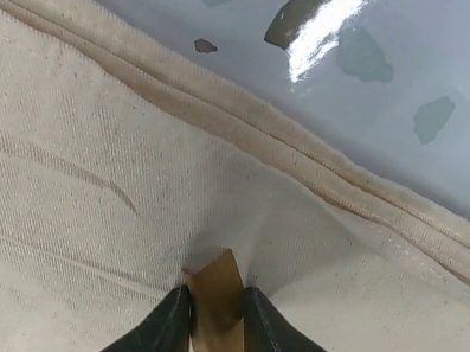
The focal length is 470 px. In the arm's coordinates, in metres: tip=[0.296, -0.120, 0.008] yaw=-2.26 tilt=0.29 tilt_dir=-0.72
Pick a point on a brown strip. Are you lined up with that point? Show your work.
Brown strip: pixel (217, 288)
Going straight down, the gripper lands at: (215, 299)
Offset right in the picture: about 0.001 m
Offset up in the picture: about 0.008 m
Picture right, in the arm's axes = (cos(yaw), sin(yaw)) = (cos(-2.26), sin(-2.26)) = (-0.636, -0.772)
Picture up, in the arm's axes = (-sin(yaw), cos(yaw)) = (0.772, -0.636)
Move = offset right * picture right + offset up * picture up = 0.001 * (-0.636, -0.772) + 0.008 * (0.772, -0.636) = (0.006, -0.006) m
Goal = tip + move = (0.296, -0.120) + (0.006, -0.006) = (0.302, -0.126) m
Length of the move = sqrt(0.006^2 + (-0.006)^2) = 0.008 m
Lined up (within 0.02 m)? 0.008 < 0.02, so yes
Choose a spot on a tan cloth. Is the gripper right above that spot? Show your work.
Tan cloth: pixel (36, 164)
Going straight down, the gripper lands at: (215, 299)
Offset right in the picture: about -0.046 m
Offset up in the picture: about 0.049 m
Picture right, in the arm's axes = (cos(yaw), sin(yaw)) = (cos(-2.26), sin(-2.26)) = (-0.636, -0.772)
Picture up, in the arm's axes = (-sin(yaw), cos(yaw)) = (0.772, -0.636)
Move = offset right * picture right + offset up * picture up = -0.046 * (-0.636, -0.772) + 0.049 * (0.772, -0.636) = (0.067, 0.004) m
Goal = tip + move = (0.296, -0.120) + (0.067, 0.004) = (0.363, -0.116) m
Length of the move = sqrt(0.067^2 + 0.004^2) = 0.067 m
Lined up (within 0.02 m)? 0.067 >= 0.02, so no
